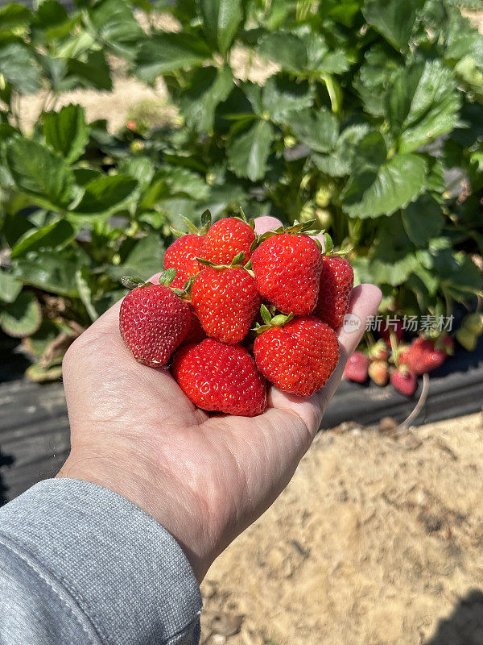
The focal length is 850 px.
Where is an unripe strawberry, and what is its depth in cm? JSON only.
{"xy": [154, 322], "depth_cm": 29.5}
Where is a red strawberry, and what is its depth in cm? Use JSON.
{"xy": [220, 378], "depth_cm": 30.4}
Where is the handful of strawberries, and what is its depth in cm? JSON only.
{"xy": [241, 313], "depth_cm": 30.8}
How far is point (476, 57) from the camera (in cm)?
41.1
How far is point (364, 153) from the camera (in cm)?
38.8
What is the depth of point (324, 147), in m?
0.427
